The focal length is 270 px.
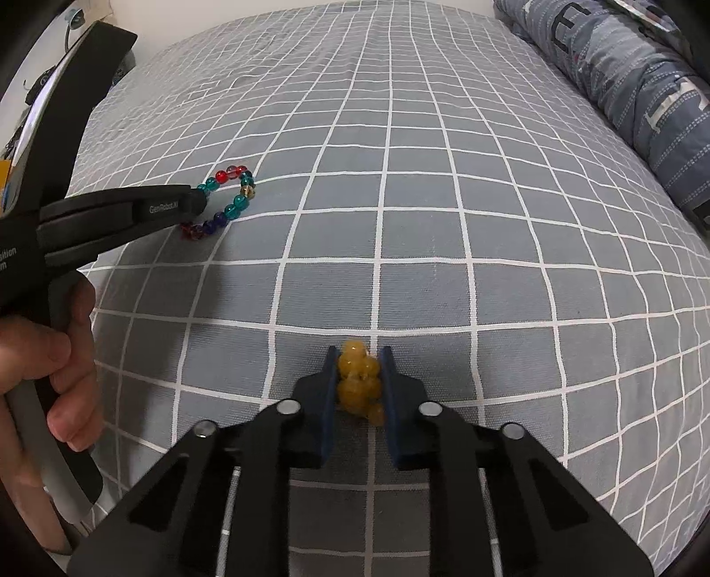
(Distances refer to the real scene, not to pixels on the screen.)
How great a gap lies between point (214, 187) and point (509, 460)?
8.89 inches

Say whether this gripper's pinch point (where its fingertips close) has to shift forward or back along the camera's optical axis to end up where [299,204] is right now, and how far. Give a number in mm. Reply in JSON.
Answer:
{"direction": "forward", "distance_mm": 35}

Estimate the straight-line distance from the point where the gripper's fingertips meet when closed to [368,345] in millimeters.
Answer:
14

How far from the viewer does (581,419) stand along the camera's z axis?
0.318 feet

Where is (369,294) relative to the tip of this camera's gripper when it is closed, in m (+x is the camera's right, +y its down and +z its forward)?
(0.002, -0.034, 0.004)

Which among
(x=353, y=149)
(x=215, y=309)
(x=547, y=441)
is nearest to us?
(x=547, y=441)

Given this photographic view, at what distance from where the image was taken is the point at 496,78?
0.302 meters

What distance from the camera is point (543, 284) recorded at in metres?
0.132

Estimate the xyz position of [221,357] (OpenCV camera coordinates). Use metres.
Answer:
(-0.070, 0.033, 0.119)

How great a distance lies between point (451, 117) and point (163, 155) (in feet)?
1.036

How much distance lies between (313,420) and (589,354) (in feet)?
0.481

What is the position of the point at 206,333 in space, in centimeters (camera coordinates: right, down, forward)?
(-8.1, 2.3, 12.4)

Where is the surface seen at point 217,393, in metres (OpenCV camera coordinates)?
(-0.069, 0.050, 0.111)

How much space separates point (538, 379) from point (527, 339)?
0.022 m

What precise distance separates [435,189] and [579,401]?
6.13 inches

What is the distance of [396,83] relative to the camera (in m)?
0.274

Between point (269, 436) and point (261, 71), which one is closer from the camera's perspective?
point (269, 436)

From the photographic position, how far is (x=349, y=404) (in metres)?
0.100

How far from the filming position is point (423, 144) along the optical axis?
0.196 meters

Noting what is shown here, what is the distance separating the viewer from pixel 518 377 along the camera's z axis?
4.36 inches

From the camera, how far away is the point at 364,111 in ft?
0.754

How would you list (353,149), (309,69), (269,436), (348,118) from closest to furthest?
(269,436) → (353,149) → (348,118) → (309,69)

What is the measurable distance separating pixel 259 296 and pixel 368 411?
0.256 ft

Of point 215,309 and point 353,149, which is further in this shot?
point 353,149

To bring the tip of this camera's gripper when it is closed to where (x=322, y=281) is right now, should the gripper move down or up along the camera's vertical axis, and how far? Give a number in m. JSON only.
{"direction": "up", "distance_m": 0.040}

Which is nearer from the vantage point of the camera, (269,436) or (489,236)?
(269,436)

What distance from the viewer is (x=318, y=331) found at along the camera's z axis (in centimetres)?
12.5
